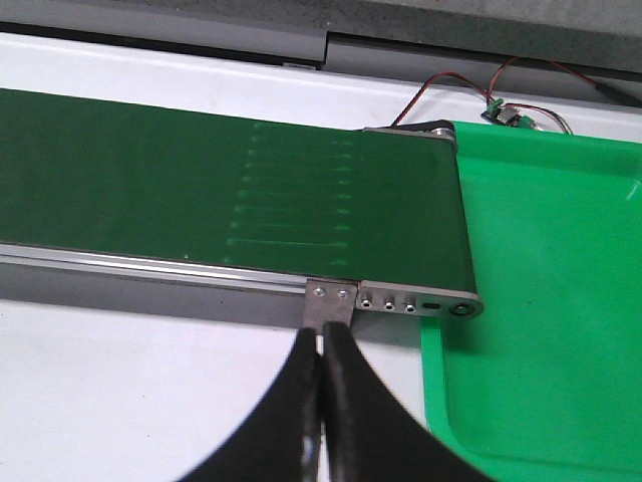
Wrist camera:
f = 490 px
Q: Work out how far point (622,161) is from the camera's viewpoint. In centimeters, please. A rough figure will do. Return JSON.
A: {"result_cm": 48}
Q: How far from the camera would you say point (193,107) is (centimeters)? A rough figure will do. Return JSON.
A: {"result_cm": 51}
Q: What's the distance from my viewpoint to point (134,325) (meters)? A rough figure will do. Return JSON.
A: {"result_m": 0.35}
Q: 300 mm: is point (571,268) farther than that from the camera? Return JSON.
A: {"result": true}
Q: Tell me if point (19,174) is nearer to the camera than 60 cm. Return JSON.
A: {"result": true}
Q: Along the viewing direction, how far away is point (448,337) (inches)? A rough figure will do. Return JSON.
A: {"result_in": 14}
